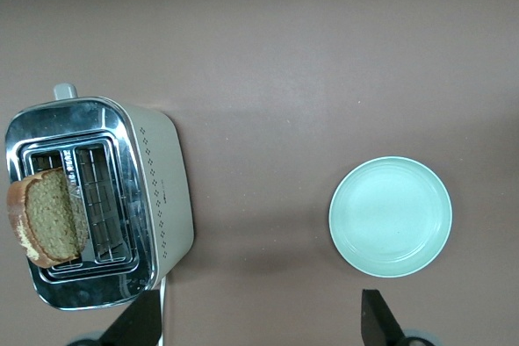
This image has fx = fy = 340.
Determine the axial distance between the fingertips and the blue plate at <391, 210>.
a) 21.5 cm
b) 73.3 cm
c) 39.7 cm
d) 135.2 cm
c)
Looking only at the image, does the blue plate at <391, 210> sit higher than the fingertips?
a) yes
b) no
a)
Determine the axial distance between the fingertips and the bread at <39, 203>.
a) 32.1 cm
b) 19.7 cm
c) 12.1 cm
b)
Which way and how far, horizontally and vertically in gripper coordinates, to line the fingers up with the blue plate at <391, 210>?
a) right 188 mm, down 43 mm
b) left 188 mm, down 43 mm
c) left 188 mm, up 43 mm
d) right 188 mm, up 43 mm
a)
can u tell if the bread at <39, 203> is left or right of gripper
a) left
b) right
a)
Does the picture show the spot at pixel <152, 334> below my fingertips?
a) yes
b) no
a)
